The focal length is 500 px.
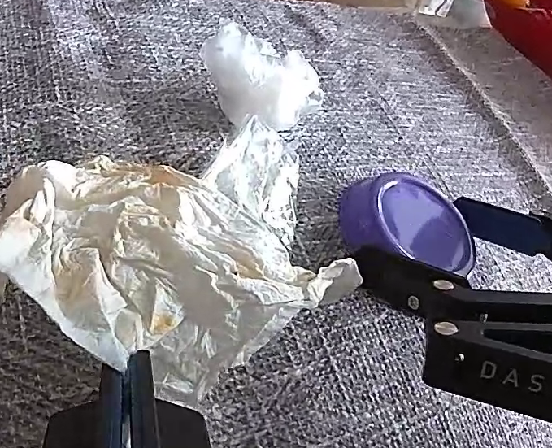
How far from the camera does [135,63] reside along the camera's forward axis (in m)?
0.238

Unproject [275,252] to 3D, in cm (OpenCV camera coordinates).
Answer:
(0.0, 0.9, 15.9)

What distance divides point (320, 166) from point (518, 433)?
0.515ft

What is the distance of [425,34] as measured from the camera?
397mm

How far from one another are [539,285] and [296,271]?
0.596ft

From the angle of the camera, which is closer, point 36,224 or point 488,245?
point 36,224

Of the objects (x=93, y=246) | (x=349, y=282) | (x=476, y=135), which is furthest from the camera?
(x=476, y=135)

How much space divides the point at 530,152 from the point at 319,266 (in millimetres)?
255

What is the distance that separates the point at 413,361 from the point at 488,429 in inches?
1.91

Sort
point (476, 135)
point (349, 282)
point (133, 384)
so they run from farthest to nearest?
point (476, 135), point (349, 282), point (133, 384)

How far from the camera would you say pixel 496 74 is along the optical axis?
0.431 m

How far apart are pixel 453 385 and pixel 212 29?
236 millimetres

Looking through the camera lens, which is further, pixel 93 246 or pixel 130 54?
pixel 130 54

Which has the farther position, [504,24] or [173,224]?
[504,24]

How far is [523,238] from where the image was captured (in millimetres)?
219

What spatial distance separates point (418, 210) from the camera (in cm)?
22.8

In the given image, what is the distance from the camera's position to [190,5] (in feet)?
0.962

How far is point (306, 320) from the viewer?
0.185m

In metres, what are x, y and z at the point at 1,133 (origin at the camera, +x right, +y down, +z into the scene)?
(-0.111, -0.039, 0.181)

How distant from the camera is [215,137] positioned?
22.4 cm

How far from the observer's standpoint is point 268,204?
181 mm

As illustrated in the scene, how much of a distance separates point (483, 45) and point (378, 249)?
0.360 metres

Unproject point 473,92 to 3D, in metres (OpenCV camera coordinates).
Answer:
(0.161, -0.100, 0.365)
